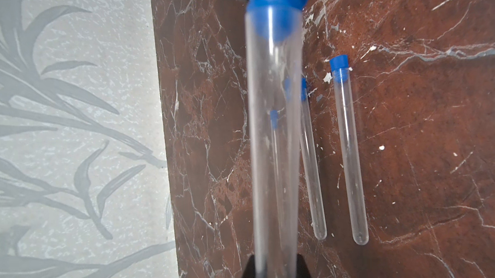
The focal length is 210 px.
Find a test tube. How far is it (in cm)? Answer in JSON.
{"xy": [340, 72], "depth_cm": 19.1}
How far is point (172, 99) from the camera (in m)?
0.499
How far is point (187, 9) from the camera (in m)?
0.423
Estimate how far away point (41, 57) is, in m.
0.446
